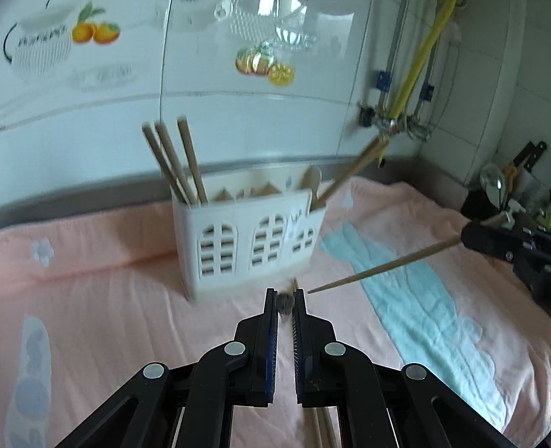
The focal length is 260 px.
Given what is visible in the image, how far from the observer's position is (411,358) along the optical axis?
0.894 ft

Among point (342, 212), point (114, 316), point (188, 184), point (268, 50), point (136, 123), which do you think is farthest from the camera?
point (342, 212)

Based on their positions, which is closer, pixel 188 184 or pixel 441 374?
pixel 188 184

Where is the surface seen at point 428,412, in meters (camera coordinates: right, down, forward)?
(0.039, 0.048, 0.046)

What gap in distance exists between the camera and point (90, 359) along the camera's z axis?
210 mm

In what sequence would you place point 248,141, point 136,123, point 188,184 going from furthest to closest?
point 248,141 > point 136,123 > point 188,184

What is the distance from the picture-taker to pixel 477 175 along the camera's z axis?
1.856 ft

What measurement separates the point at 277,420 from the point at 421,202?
0.57 m

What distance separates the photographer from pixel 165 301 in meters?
0.30

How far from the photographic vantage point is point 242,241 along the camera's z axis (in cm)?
28.5

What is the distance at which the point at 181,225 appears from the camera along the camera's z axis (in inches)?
9.78

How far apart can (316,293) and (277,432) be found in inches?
7.91

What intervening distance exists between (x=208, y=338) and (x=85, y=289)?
0.622 ft

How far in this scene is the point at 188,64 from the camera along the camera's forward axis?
0.28 m

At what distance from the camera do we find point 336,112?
44.3 centimetres

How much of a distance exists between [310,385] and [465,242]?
5.68 inches

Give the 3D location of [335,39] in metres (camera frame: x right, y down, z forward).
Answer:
(0.095, -0.306, 0.350)

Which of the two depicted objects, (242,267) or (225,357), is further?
(242,267)

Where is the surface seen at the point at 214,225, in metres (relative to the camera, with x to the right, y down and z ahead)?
(-0.061, 0.002, 0.256)

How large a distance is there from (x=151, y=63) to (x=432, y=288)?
1.787ft

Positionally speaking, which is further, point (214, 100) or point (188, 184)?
point (214, 100)

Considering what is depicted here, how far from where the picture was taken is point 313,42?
0.34 m

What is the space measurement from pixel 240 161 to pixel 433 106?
0.55 m
